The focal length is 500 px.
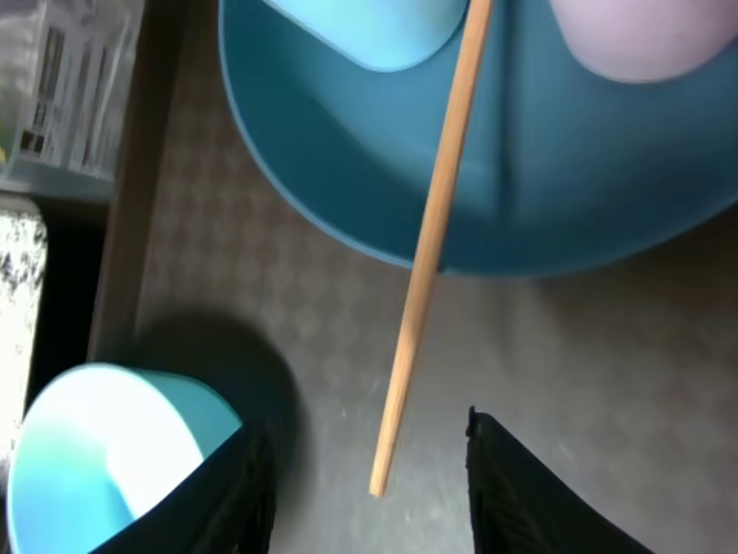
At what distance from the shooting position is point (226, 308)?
0.236 meters

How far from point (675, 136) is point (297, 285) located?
0.152 metres

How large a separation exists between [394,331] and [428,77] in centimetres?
10.4

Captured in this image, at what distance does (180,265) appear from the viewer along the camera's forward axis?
247 mm

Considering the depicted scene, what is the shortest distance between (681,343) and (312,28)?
0.529 feet

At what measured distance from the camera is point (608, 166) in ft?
0.562

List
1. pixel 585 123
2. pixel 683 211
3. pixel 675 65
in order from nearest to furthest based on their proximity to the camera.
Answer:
pixel 683 211
pixel 675 65
pixel 585 123

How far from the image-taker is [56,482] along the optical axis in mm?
234

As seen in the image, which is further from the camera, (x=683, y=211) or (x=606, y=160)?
(x=606, y=160)

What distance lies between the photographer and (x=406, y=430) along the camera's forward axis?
20.0 cm

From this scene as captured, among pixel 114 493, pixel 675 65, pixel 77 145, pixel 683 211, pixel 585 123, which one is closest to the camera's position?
pixel 683 211

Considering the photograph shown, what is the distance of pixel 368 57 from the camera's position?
0.624ft

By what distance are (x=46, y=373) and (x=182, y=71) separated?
164mm

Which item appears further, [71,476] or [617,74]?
[71,476]

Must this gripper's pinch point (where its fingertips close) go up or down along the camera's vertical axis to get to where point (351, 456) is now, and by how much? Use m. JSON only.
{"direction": "down", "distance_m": 0.041}

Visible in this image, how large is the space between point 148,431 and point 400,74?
0.669 ft

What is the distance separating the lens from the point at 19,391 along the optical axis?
0.947 ft

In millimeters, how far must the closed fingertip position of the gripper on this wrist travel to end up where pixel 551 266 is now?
77

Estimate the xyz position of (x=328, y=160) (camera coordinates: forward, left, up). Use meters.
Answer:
(0.196, 0.016, 0.046)

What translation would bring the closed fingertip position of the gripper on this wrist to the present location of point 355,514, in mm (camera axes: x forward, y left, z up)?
(112, 3, -64)

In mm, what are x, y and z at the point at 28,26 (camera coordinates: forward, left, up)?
(199, 139, 102)

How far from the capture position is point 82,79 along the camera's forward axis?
0.735 feet

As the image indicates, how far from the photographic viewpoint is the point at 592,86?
0.582 feet

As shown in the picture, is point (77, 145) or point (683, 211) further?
point (77, 145)

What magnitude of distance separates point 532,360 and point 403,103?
113 mm

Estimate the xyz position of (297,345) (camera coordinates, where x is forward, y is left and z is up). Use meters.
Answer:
(0.221, 0.032, -0.030)

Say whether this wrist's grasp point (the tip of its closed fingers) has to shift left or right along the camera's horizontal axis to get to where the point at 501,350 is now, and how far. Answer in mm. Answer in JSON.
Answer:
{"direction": "right", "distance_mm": 52}
